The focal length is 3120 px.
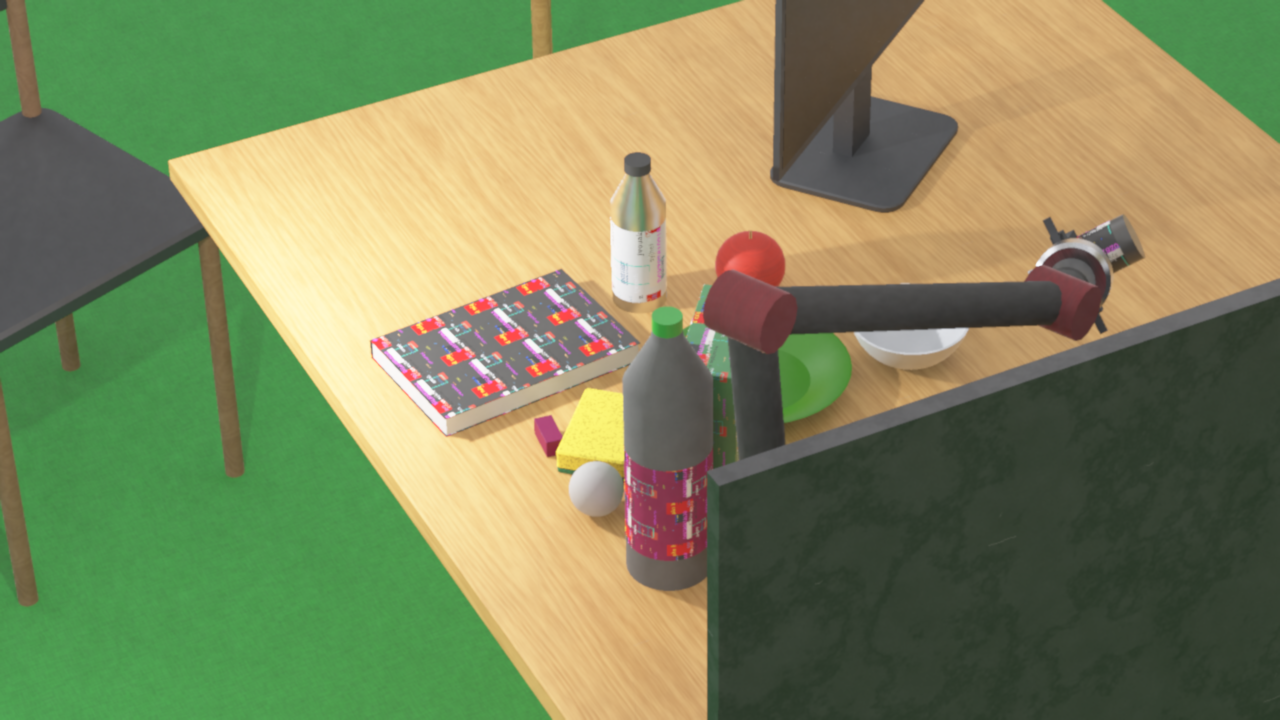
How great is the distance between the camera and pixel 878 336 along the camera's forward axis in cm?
345.2

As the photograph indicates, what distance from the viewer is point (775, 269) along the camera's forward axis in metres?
3.48

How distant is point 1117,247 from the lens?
3.14 meters

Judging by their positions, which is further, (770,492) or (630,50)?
(630,50)

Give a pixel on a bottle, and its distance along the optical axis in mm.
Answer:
(667, 457), 3026 mm

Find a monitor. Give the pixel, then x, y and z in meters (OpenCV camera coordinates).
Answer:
(863, 126), at (0.268, -0.280, 3.742)

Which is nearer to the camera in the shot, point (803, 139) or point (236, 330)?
point (803, 139)

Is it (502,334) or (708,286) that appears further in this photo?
(502,334)

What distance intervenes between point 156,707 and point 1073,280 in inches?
68.36

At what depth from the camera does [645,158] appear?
3417 mm

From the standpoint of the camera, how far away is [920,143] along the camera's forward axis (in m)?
3.75

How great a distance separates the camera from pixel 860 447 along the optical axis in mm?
2483

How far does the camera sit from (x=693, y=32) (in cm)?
398.4

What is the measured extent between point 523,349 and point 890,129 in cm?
62.6

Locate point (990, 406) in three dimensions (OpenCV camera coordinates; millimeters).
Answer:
(284, 38, 2528)

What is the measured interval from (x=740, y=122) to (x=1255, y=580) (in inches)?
46.72

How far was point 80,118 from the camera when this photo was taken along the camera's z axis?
5.33 meters

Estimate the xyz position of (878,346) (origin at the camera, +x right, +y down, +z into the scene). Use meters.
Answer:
(0.258, -0.015, 3.372)

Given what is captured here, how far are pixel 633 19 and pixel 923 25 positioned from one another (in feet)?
5.35
